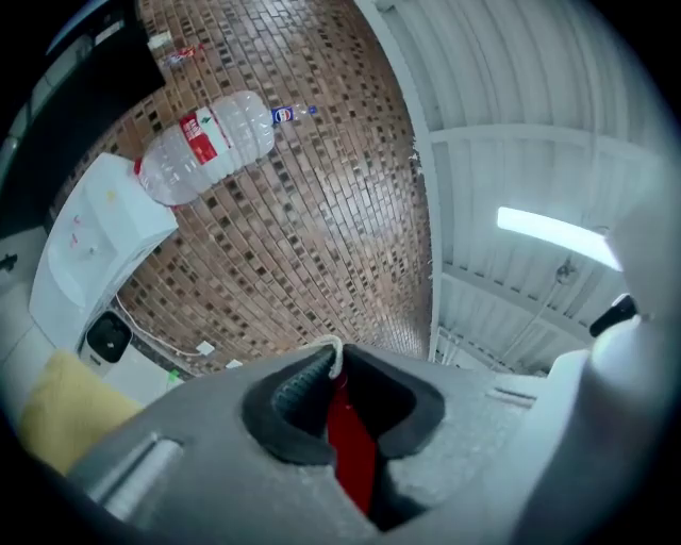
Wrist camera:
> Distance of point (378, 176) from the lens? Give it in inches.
The camera is 39.1 inches from point (378, 176).
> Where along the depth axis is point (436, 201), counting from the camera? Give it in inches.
I'd estimate 56.7 inches.
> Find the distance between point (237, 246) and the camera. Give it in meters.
Roughly 0.721 meters.
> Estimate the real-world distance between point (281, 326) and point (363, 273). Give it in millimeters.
It comes to 707 millimeters.
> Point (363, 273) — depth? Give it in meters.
Depth: 1.229 meters.
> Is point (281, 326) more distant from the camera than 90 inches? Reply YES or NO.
NO
